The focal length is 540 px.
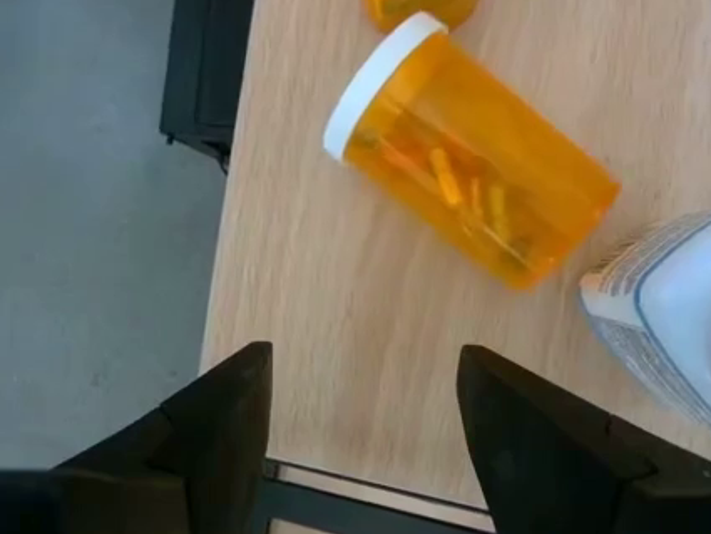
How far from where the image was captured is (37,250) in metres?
1.365

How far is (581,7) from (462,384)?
0.126m

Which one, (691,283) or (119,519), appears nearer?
(119,519)

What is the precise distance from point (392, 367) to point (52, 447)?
1500 mm

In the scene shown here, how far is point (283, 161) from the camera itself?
17.7cm

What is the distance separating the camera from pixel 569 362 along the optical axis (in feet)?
0.534

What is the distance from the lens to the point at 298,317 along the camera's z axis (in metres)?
0.175

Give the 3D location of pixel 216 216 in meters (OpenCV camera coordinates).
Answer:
(-0.335, -0.120, 1.285)

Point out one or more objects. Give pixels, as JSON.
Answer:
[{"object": "orange bottle", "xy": [474, 168]}]

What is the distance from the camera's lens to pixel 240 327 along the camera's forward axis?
6.99 inches

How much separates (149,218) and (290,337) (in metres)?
1.248

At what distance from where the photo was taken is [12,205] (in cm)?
137.8

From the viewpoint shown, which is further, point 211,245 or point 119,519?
point 211,245

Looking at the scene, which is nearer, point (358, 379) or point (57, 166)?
point (358, 379)

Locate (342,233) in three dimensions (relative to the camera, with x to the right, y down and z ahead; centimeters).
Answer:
(-0.5, -1.1, 17.5)

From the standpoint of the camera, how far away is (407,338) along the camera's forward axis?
17.0 cm

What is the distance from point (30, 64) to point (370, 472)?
62.88 inches

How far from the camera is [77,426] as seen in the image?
4.401ft
